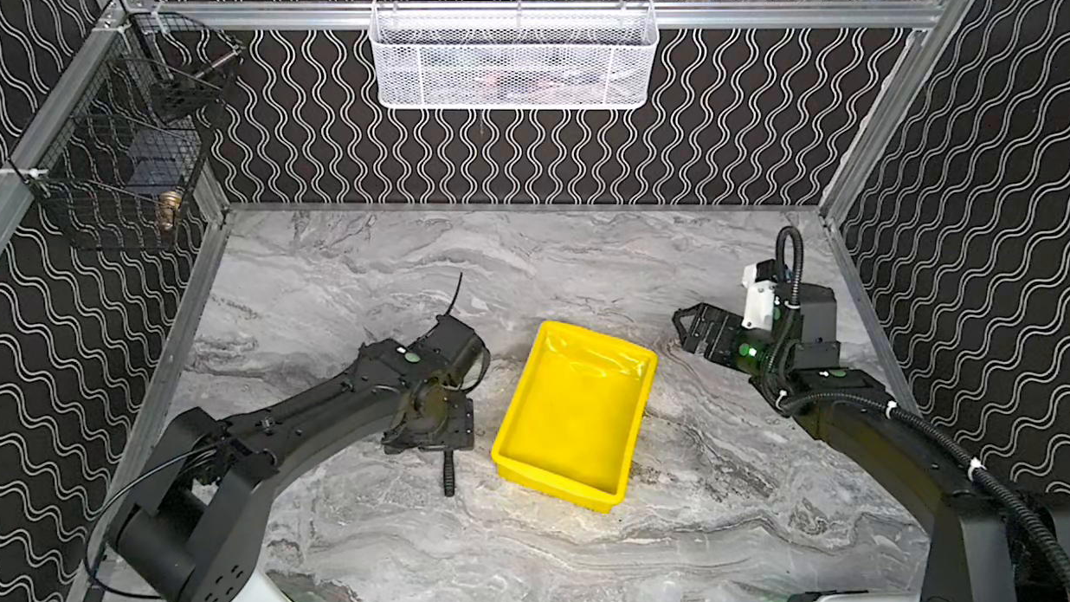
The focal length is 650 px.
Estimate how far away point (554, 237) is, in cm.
119.4
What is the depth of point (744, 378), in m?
1.005
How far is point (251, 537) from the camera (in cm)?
46.3
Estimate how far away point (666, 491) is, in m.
0.894
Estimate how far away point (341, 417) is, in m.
0.550
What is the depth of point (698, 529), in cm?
86.6
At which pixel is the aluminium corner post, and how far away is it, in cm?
(931, 47), 97.2 cm
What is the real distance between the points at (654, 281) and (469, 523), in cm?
51.9
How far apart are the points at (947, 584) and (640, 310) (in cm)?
66.1
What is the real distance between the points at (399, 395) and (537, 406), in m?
0.399
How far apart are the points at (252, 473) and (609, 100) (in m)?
0.703
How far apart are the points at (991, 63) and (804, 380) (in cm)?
57.1
